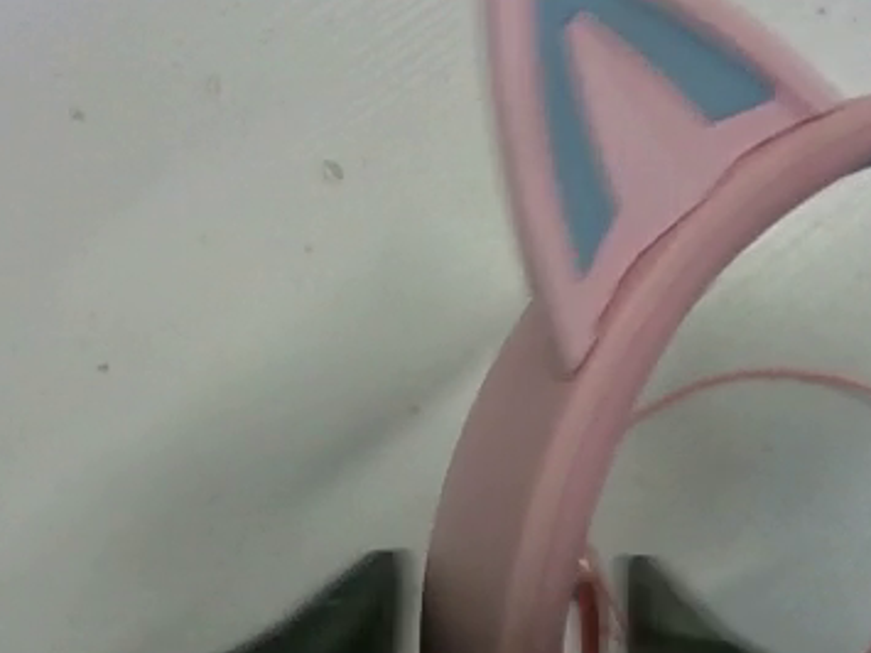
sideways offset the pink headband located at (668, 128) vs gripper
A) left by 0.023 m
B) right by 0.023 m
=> B
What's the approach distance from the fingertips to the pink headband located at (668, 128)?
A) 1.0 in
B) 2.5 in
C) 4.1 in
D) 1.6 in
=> A
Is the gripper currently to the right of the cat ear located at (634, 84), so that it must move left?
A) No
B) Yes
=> A
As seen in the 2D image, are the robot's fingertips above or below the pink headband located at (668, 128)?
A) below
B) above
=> A
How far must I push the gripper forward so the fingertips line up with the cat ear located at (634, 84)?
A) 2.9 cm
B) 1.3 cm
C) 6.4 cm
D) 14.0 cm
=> A
